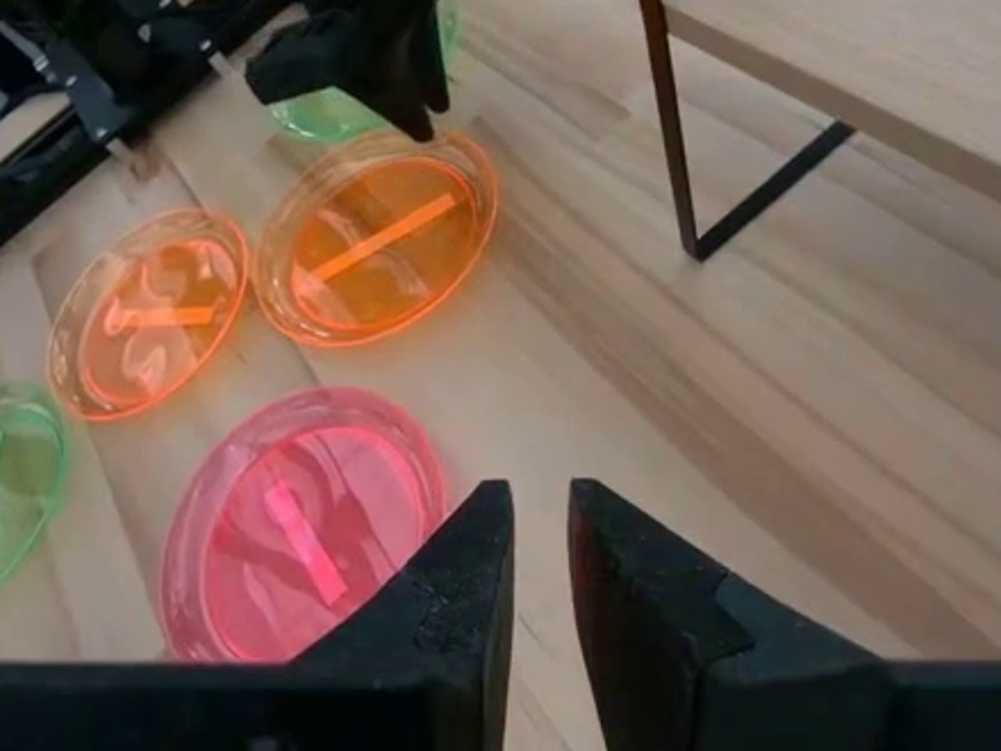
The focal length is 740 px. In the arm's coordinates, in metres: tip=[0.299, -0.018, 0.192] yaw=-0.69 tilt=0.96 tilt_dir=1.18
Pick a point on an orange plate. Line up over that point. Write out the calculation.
Orange plate: pixel (151, 306)
Going straight down, the gripper lands at: (716, 693)
Offset right in the image ≈ -0.324 m
Offset up in the image ≈ 0.253 m
Image right, in the arm's axes = (cos(yaw), sin(yaw)) = (cos(-0.69), sin(-0.69)) = (0.771, -0.637)
Image up, in the arm's axes = (-sin(yaw), cos(yaw)) = (0.637, 0.771)
Move = offset right * image right + offset up * image up = -0.324 * (0.771, -0.637) + 0.253 * (0.637, 0.771) = (-0.089, 0.401) m
Target = tip + move = (0.299, -0.018) + (-0.089, 0.401) = (0.210, 0.383) m
Distance to move = sqrt((-0.089)^2 + 0.401^2) = 0.411 m
Already lined up (within 0.02 m)? 0.411 >= 0.02, so no
